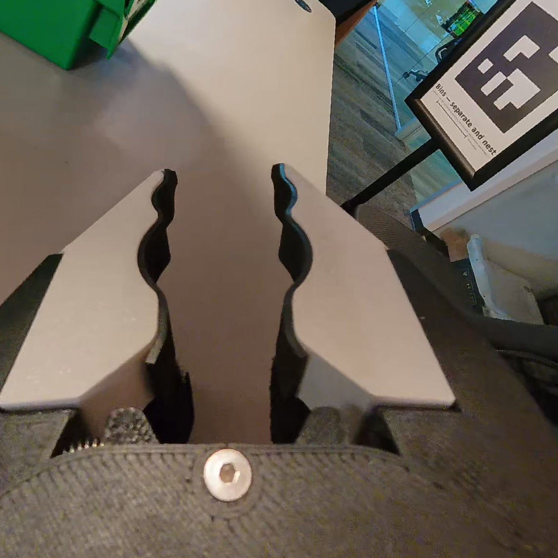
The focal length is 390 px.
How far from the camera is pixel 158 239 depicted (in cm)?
9.8

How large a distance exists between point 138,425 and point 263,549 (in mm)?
24

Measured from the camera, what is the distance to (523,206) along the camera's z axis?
227.3 cm

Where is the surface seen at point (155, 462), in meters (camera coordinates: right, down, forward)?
(-0.017, 0.024, 0.055)

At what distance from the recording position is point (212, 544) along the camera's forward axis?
5.0 centimetres

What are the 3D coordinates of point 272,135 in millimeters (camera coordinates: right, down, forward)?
(-6, -117, 299)

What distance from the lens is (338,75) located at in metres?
3.097

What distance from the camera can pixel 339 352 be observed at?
0.248ft

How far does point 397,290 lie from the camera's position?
0.289 ft

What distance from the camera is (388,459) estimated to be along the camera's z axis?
0.059 m

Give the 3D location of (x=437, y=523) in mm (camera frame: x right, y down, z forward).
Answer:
(18, 28, 55)

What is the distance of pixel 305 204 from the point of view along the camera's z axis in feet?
0.361

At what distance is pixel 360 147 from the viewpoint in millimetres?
2657
